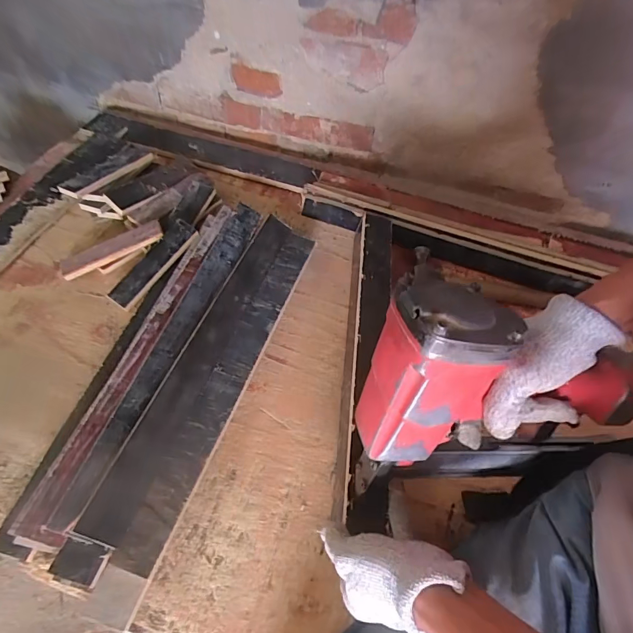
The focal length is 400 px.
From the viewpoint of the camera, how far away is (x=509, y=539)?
0.38 metres

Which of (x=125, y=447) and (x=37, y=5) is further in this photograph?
(x=37, y=5)

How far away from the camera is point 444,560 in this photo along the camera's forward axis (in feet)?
1.06

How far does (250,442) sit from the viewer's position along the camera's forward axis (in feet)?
1.65

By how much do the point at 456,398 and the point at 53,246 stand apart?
0.67 metres

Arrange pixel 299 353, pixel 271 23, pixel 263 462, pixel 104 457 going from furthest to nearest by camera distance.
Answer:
pixel 271 23 → pixel 299 353 → pixel 263 462 → pixel 104 457

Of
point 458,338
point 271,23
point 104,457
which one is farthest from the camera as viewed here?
point 271,23

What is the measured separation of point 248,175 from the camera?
792 mm

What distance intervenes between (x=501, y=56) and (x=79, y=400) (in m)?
0.83

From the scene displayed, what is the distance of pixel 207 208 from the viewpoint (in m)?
0.71

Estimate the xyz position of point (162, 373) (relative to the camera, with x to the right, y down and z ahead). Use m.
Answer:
(-0.189, 0.069, 0.490)

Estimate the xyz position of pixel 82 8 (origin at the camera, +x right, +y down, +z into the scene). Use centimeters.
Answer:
(-42.6, -56.0, 72.9)

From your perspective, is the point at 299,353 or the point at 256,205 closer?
the point at 299,353

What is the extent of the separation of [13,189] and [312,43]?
0.59 meters

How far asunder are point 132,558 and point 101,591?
0.125 feet

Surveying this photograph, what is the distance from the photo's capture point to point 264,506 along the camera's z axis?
0.47 meters

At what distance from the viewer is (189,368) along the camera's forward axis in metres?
0.51

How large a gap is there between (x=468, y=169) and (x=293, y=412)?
24.44 inches

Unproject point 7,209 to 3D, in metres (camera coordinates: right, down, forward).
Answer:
(-0.527, -0.183, 0.684)

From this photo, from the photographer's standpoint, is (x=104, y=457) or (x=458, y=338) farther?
(x=104, y=457)

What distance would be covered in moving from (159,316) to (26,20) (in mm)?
759

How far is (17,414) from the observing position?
0.51 meters

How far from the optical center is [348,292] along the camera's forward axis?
2.147ft
